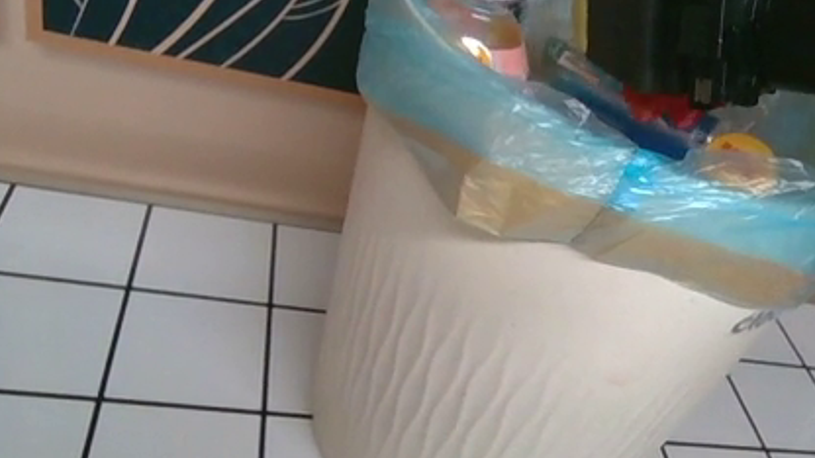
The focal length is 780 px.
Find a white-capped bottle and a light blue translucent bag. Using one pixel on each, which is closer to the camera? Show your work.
White-capped bottle: pixel (477, 6), depth ≈ 34.0 cm
Light blue translucent bag: pixel (745, 228), depth ≈ 28.6 cm
Compare the depths: 28.6 < 34.0
Closer to the camera: light blue translucent bag
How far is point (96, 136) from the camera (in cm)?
62.5
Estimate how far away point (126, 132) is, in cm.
62.8
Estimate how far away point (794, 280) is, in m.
0.32
